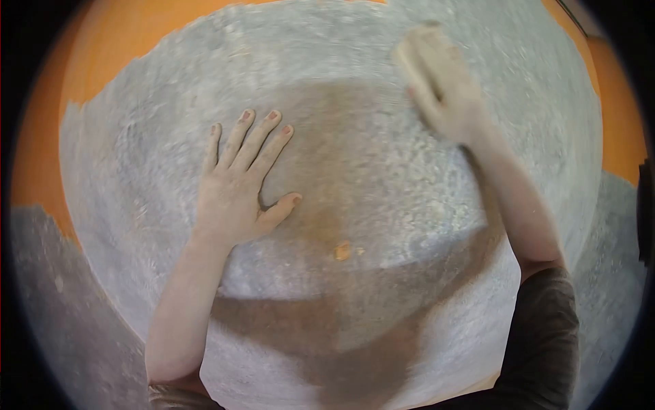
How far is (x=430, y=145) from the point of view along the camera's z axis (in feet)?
0.81

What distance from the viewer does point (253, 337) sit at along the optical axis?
0.37 metres

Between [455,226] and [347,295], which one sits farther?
[347,295]

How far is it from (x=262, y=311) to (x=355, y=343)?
222 mm

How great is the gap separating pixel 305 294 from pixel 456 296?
0.32 m

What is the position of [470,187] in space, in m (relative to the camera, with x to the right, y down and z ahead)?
(0.217, -0.040, 0.277)

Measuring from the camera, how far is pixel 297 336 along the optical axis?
1.226ft

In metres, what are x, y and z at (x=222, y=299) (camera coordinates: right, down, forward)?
(-0.200, 0.158, 0.323)

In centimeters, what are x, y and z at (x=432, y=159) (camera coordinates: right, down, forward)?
(13.6, -7.2, 25.4)

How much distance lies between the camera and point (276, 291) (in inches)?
12.63

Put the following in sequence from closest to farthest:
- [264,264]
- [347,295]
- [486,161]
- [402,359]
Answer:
[486,161] < [264,264] < [347,295] < [402,359]

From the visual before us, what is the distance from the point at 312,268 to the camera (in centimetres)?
30.7

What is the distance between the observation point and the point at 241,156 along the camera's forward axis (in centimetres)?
21.5

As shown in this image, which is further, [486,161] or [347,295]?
[347,295]

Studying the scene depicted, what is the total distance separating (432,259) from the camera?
12.63 inches

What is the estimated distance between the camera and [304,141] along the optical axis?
234 millimetres

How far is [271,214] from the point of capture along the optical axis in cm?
24.2

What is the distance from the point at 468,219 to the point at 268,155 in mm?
317

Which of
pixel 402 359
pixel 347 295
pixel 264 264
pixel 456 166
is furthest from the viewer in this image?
pixel 402 359

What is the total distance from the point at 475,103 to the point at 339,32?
18.8 centimetres

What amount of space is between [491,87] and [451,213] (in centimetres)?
22.3

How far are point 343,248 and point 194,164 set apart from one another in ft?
0.78

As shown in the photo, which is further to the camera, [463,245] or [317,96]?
[463,245]
